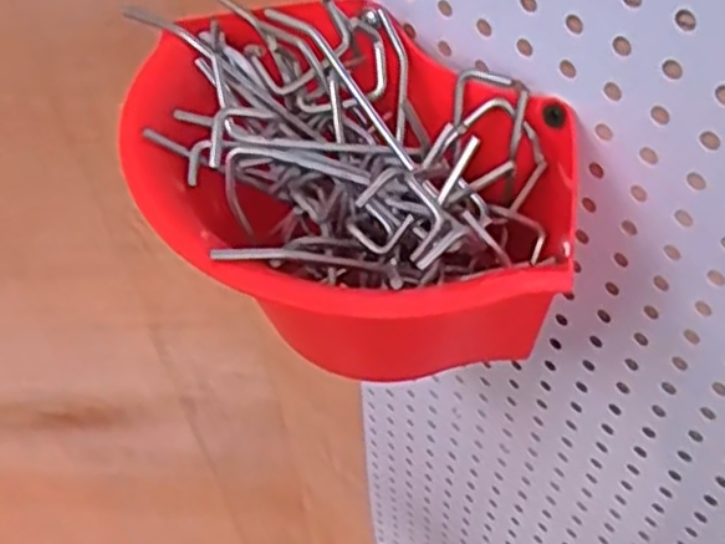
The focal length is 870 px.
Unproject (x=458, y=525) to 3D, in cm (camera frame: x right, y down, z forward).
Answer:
(6.2, 16.3, 55.4)

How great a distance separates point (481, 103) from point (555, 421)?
174 mm

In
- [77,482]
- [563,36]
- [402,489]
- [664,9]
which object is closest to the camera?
[664,9]

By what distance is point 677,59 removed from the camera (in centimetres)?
23.1

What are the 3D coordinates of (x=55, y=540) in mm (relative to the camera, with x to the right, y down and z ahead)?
(-331, 290, 947)

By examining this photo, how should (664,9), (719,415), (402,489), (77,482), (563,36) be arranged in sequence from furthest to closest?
(77,482)
(402,489)
(719,415)
(563,36)
(664,9)

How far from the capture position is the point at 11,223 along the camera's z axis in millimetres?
550

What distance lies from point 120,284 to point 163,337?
0.194 feet

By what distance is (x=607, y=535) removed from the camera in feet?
1.387

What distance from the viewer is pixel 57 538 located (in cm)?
94.4

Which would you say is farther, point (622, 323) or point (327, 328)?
point (622, 323)

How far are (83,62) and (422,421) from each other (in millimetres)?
266

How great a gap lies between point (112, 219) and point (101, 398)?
21.6cm

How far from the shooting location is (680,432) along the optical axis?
0.328 metres

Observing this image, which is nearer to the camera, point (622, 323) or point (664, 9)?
point (664, 9)

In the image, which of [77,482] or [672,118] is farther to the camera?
[77,482]

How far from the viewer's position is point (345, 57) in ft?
0.962

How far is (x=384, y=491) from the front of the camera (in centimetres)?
62.1

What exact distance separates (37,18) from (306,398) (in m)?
0.329

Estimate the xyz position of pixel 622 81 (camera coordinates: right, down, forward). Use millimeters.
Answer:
(76, -55, 250)

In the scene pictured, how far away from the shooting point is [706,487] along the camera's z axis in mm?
336

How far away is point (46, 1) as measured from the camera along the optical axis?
0.418m

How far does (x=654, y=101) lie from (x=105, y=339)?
491mm
